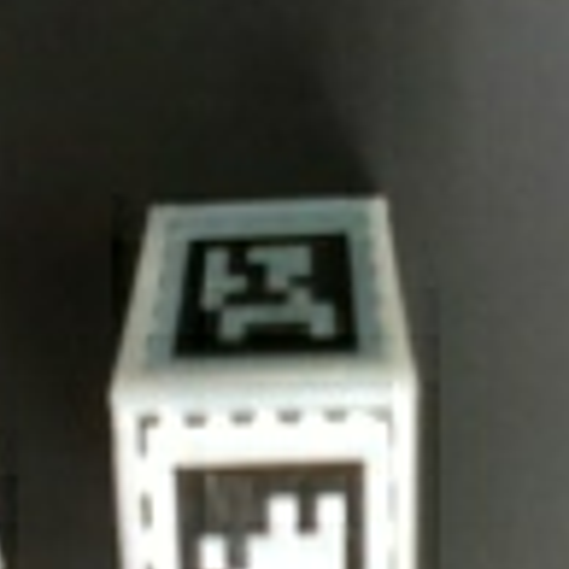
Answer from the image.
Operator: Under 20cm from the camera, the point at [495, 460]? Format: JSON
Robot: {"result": true}
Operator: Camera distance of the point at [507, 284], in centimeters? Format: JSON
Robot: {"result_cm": 12}
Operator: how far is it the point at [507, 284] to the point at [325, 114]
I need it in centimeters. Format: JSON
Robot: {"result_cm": 3}
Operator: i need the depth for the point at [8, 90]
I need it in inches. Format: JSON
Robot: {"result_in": 5}
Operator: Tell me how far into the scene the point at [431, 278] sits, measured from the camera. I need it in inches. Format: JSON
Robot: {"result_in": 5}
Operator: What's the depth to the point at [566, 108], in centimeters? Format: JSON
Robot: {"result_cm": 12}
